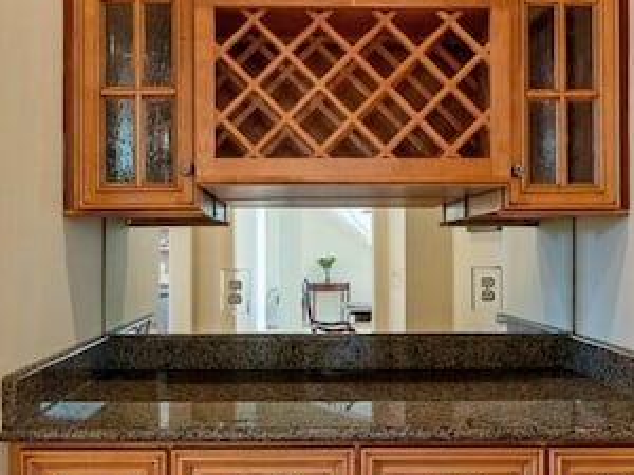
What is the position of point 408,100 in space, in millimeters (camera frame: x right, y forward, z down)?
(253, 2050, -380)

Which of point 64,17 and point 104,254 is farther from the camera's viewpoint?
point 104,254

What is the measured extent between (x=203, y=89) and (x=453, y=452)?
109cm

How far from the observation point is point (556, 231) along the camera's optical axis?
7.87 feet

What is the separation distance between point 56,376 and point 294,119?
2.97ft

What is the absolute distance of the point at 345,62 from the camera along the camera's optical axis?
1.97 meters

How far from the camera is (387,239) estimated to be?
239cm

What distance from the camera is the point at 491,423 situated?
5.56 ft

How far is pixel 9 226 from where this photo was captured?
1.61 meters

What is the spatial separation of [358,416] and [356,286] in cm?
67

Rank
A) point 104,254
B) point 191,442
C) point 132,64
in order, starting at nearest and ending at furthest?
1. point 191,442
2. point 132,64
3. point 104,254

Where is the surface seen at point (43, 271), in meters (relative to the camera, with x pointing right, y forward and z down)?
(-0.68, 1.81, 0.08)

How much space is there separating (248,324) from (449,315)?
2.13ft

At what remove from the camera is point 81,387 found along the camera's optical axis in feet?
6.74

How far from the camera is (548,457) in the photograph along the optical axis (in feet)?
5.42

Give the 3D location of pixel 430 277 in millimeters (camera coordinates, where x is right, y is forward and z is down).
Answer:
(364, 2388, 130)

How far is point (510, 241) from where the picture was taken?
2.42 m

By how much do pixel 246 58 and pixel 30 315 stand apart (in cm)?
88

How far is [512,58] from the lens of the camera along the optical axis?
77.6 inches

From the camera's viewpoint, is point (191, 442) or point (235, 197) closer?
point (191, 442)

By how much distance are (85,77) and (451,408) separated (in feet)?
4.17

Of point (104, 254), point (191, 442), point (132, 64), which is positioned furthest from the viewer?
point (104, 254)
